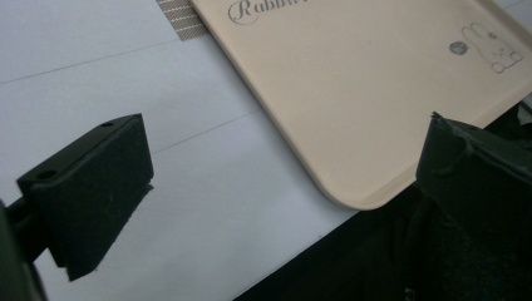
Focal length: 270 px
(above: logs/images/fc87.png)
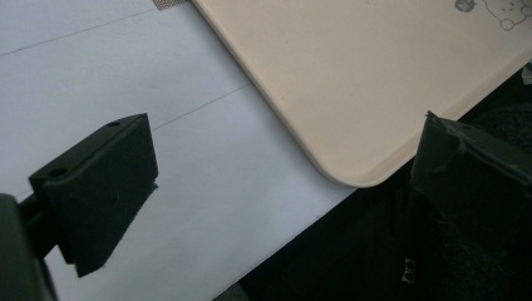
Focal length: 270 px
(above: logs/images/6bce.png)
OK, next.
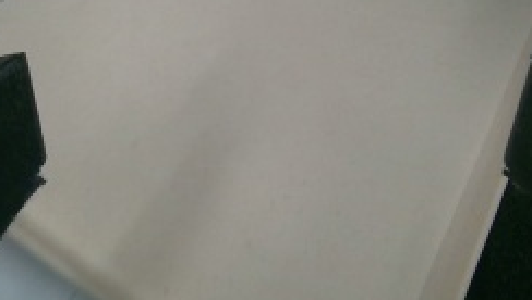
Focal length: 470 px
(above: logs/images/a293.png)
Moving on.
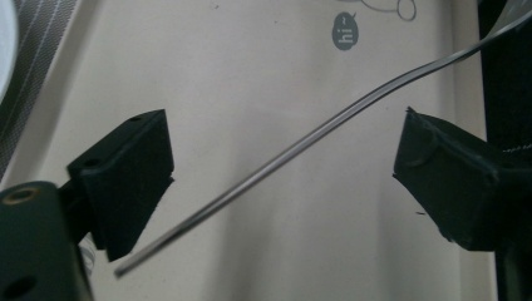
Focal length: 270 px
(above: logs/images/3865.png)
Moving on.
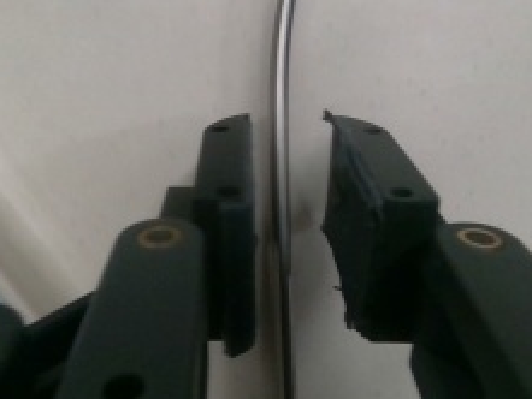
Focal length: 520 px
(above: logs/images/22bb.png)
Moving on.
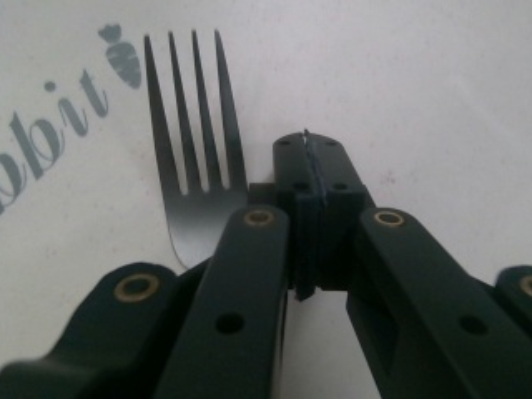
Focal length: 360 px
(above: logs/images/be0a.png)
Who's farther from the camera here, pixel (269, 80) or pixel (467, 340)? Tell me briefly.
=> Probably pixel (269, 80).
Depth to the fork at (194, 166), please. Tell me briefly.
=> About 10.5 centimeters.
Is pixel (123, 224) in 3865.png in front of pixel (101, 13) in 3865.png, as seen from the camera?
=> yes
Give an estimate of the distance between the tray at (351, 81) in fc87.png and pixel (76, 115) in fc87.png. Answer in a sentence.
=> The distance is about 22.5 centimeters.
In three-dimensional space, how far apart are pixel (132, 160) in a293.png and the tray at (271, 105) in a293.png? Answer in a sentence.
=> I'd say 6.1 centimeters.
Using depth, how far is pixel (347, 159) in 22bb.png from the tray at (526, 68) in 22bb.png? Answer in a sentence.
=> It's about 6.4 centimeters.
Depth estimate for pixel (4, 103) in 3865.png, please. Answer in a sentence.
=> That's 17.7 centimeters.
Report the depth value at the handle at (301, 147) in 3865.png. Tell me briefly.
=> Maybe 16.8 centimeters.
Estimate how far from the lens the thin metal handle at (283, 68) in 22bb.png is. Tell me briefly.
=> Approximately 11.3 centimeters.
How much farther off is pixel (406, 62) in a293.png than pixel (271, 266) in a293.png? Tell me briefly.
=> 5.1 centimeters behind.
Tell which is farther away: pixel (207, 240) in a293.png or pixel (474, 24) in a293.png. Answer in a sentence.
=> Pixel (474, 24) in a293.png is further.
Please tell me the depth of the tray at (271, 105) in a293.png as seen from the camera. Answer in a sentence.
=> Its depth is about 19.7 centimeters.
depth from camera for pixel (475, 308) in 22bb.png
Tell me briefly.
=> Roughly 6.2 centimeters.
